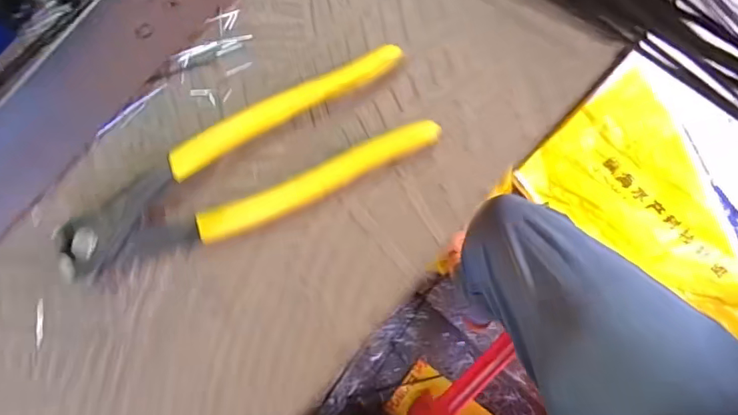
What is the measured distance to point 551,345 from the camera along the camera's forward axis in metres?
0.450

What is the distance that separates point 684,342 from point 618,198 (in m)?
0.607

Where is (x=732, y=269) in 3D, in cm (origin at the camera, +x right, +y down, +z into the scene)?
(66.5, 11.5, 91.3)

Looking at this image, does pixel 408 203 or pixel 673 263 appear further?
pixel 673 263

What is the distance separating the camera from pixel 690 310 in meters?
0.429

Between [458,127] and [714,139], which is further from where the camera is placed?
[714,139]

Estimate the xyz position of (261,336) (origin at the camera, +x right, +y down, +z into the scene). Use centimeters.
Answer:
(-4.7, 5.6, 20.8)

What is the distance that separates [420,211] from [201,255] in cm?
10.0

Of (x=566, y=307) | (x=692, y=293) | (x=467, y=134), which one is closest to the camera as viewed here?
(x=467, y=134)

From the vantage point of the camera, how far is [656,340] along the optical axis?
401 millimetres

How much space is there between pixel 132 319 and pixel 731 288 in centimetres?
103.8

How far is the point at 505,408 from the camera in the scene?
0.917 metres

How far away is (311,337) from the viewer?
20.4 centimetres

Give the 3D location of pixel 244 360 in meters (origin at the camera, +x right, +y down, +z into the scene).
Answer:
(-0.054, 0.067, 0.207)

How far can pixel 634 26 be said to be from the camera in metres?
0.195

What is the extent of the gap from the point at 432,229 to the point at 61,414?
0.626 feet

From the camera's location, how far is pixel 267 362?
20.6 centimetres

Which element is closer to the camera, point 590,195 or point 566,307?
point 566,307

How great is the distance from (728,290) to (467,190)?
3.114 ft

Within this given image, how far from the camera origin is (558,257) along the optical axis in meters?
0.457

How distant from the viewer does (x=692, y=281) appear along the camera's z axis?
0.903 metres

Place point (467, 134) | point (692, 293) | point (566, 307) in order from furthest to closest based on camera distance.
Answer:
point (692, 293)
point (566, 307)
point (467, 134)

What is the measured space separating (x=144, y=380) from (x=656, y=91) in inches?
40.73
